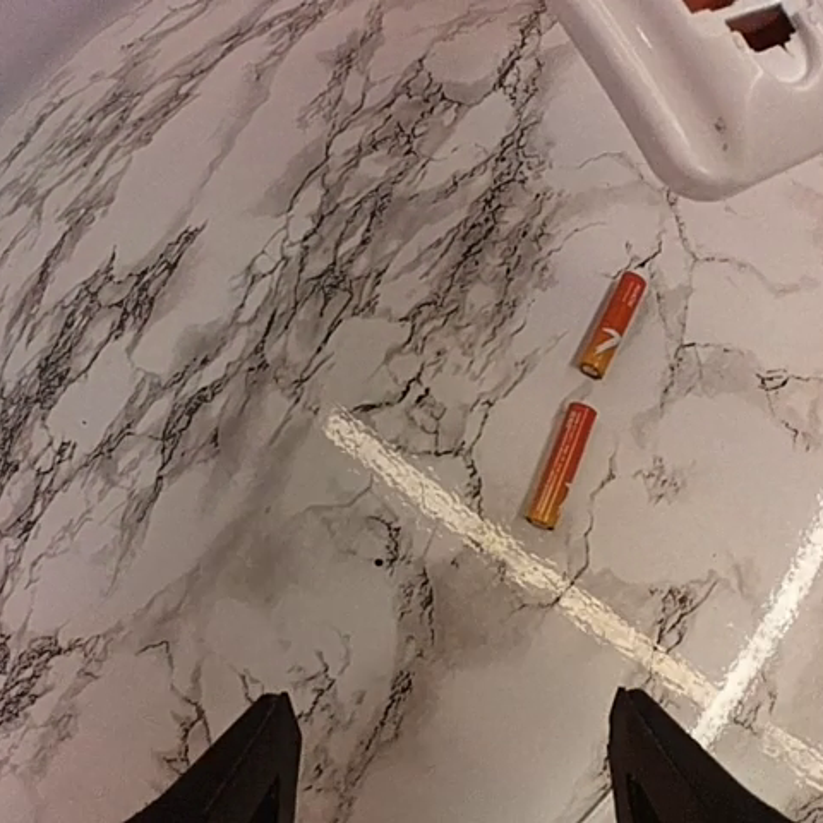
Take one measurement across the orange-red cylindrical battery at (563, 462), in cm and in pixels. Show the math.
True size ≈ 4.4 cm
Edge pixels: (538, 527), (585, 405)
Size in the image = √((585 − 538)² + (527 − 405)²) = 131 px
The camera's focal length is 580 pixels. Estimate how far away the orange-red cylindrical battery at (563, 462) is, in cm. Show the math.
Distance = focal length × true size ÷ size in the image = 580 × 4.4 ÷ 131 = 19.5 cm
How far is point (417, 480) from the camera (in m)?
0.201
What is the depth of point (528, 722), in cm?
16.9
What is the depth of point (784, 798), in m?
0.145
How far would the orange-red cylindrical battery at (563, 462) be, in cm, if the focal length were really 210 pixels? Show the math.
Distance = focal length × true size ÷ size in the image = 210 × 4.4 ÷ 131 = 7.1 cm
